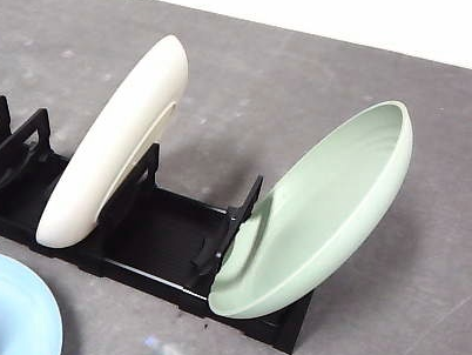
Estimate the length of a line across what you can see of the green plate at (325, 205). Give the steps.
Physical size ≈ 17.9 cm
Edges: (219, 313), (410, 121)
Apparent size = √((410 - 219)² + (313 - 121)²) = 271 px
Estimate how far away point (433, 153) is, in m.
0.59
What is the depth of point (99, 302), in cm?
46.0
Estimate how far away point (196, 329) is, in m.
0.44
